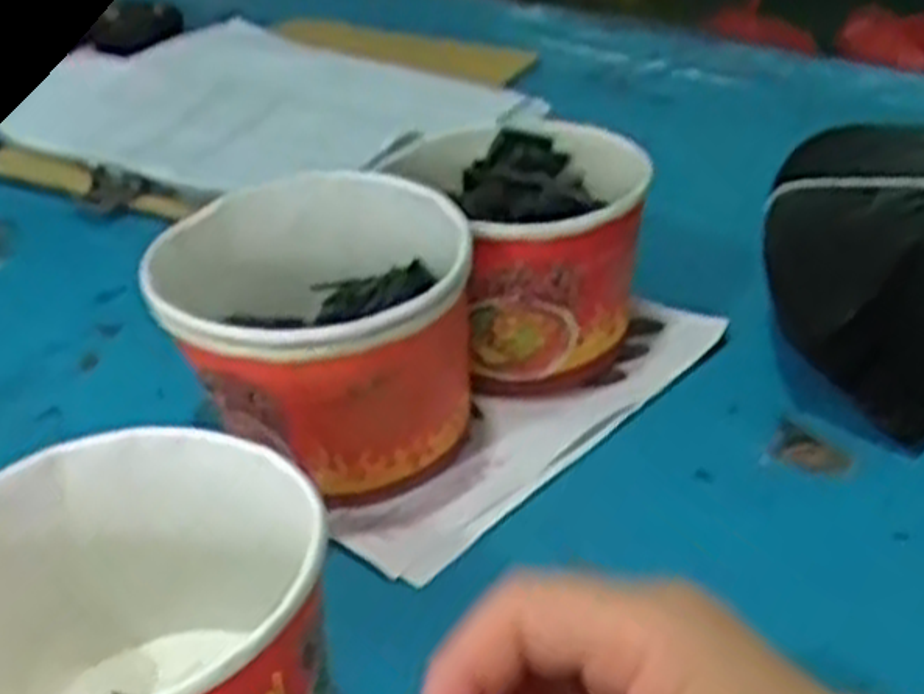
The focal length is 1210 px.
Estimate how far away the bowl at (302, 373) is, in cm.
48.2
